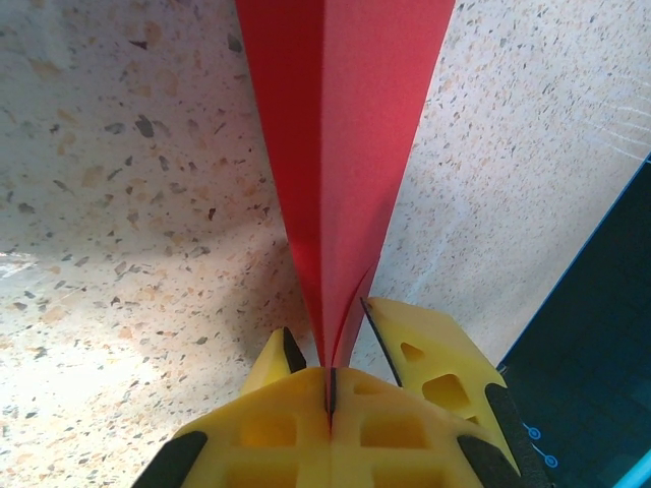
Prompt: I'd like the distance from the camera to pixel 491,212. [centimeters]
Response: 24.0 centimeters, roughly.

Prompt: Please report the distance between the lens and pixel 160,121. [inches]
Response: 3.3 inches from the camera.

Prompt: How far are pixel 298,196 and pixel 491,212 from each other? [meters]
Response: roughly 0.167 meters

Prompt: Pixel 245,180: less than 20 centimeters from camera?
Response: yes

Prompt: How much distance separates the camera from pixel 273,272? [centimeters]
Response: 13.6 centimeters, roughly.

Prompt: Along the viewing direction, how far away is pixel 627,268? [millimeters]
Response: Around 553 millimeters.

